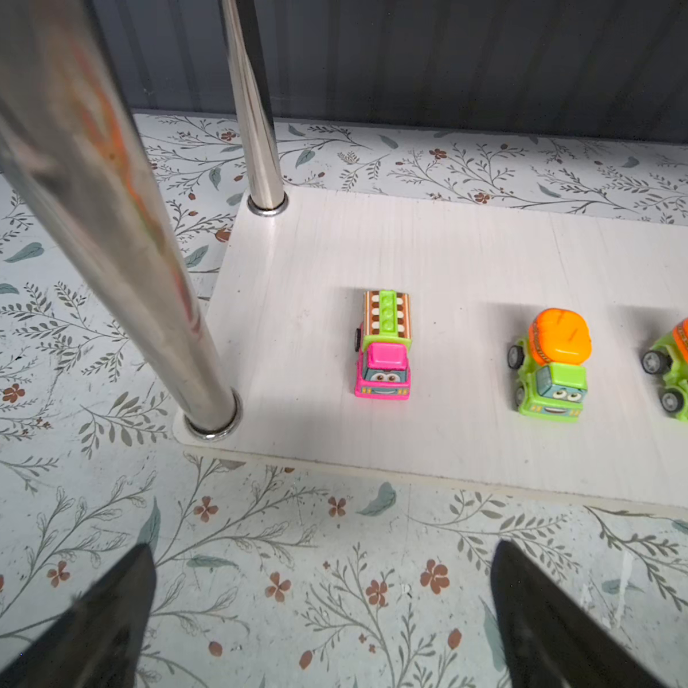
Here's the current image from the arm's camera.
forward gap from the gripper tips along the gripper's pointing direction to the pink truck at <383, 351> - 4.4 inches
the pink truck at <383, 351> sideways distance from gripper - 1.3 inches right
